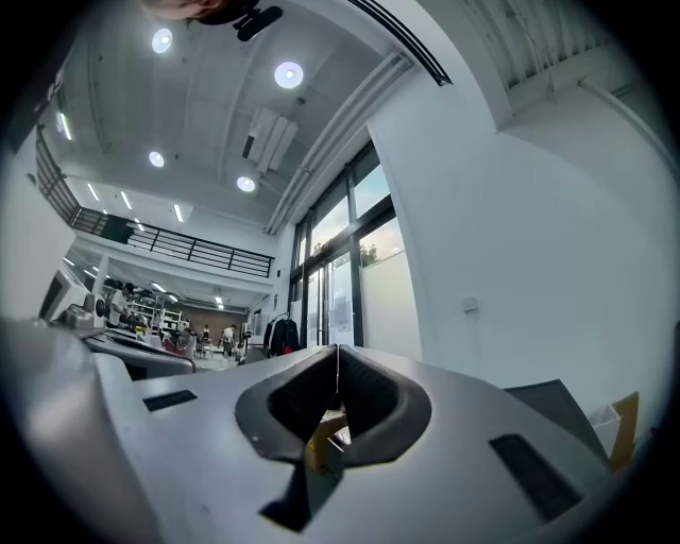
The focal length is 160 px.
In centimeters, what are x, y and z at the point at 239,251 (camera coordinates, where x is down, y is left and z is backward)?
(-54.5, 339.1, -499.5)

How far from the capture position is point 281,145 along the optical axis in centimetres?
335.7

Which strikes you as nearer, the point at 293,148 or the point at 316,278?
the point at 316,278

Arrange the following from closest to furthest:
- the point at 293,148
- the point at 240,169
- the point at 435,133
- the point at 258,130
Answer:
1. the point at 435,133
2. the point at 258,130
3. the point at 293,148
4. the point at 240,169

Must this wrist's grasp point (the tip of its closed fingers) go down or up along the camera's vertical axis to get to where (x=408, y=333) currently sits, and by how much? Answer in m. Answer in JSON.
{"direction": "down", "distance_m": 0.593}

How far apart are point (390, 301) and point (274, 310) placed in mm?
3439

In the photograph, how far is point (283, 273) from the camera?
177.79 inches

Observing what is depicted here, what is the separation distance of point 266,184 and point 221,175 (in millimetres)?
2134

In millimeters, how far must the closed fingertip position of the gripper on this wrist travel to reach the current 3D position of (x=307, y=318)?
3337

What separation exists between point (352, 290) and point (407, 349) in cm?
105.8

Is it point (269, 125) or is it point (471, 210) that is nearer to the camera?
point (471, 210)

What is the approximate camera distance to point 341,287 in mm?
2501

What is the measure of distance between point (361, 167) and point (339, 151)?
735mm

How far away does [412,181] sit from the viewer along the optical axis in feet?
4.531

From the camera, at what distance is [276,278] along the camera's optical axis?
14.961ft

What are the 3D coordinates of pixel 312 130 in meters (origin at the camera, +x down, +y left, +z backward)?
(-3.565, 0.666, -3.408)

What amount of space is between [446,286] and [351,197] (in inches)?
94.91

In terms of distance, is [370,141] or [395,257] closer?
[395,257]

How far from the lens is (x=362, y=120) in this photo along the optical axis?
8.341 ft

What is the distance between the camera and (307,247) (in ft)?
13.122

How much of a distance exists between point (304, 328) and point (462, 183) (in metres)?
3.377

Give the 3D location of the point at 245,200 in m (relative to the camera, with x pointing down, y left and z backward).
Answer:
(-2.605, 3.601, -5.493)

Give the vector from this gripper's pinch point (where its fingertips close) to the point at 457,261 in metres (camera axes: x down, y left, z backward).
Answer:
(-0.089, -0.819, -0.847)

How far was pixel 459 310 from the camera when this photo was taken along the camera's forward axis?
2.889ft

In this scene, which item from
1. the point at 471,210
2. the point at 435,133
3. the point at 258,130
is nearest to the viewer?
the point at 471,210

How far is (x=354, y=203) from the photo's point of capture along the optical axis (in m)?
2.796

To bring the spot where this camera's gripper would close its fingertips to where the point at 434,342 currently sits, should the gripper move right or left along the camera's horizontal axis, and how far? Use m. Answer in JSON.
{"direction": "right", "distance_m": 0.665}
